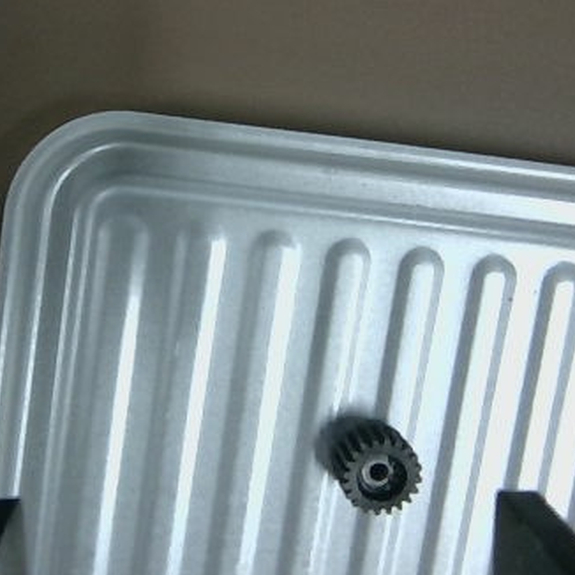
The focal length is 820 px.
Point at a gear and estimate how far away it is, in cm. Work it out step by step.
Position in the image: (376, 464)
Edges: (341, 434), (407, 500)
Size in pixels = √((407 − 341)² + (500 − 434)²) = 93 px
Physical size ≈ 2.3 cm
Depth = focal length × physical size ÷ size in pixels = 820 × 2.3 ÷ 93 = 20.3 cm
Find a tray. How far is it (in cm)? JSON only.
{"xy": [219, 288], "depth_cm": 21.7}
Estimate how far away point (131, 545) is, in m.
0.22
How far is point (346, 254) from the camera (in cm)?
21.8
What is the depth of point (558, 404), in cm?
22.8
